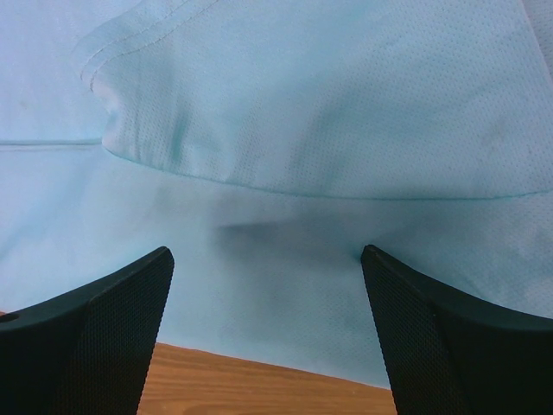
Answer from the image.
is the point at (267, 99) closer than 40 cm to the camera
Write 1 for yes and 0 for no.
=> 1
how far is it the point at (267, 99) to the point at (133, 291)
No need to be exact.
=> 10 cm.
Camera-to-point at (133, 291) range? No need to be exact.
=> 11 cm.
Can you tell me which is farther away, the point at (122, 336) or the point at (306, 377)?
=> The point at (306, 377).
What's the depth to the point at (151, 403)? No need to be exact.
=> 23 cm.
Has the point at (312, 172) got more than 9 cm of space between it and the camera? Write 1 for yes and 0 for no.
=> 1
